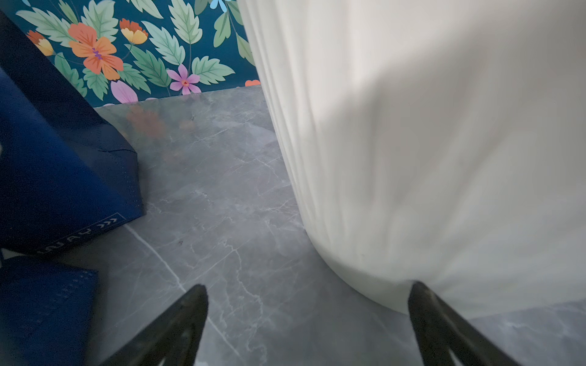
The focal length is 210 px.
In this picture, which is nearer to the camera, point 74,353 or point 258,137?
point 74,353

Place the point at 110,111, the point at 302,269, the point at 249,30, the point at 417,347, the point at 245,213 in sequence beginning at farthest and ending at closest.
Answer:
the point at 110,111 > the point at 245,213 > the point at 302,269 > the point at 417,347 > the point at 249,30

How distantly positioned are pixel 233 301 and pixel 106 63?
46.2 cm

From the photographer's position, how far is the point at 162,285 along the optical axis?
0.17 metres

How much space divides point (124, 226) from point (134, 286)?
70 millimetres

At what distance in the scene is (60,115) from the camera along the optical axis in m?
0.17

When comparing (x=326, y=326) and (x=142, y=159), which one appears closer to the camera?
(x=326, y=326)

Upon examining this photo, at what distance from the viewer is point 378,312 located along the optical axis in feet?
0.49

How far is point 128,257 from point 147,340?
16.8 cm

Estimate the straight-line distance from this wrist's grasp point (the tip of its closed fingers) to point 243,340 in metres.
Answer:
0.09

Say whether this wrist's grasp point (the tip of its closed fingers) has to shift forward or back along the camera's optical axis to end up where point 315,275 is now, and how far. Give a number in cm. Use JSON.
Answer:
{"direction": "forward", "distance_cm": 7.4}

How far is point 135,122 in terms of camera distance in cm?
34.8

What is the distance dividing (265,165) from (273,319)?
0.16m

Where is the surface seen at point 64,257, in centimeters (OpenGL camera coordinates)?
(-22.9, -7.1, -19.6)

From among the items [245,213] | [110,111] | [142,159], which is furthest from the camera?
[110,111]

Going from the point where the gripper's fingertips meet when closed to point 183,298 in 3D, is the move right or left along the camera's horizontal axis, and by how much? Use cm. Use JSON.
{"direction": "left", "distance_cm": 5.2}

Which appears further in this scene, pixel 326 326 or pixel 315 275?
pixel 315 275

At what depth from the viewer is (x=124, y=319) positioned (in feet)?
0.52

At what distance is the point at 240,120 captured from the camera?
0.33m

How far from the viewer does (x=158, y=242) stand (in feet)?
0.66

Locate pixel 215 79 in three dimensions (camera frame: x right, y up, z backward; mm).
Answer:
(-172, 182, -405)

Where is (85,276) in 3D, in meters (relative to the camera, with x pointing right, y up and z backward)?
(-0.175, -0.074, -0.165)

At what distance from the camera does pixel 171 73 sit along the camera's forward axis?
390 millimetres

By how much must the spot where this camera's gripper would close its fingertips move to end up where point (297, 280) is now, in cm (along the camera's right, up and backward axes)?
(-0.5, -2.8, -7.3)

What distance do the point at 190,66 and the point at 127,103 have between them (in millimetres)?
147

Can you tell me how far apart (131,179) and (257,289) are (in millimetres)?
180

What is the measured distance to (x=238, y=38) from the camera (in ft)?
1.19
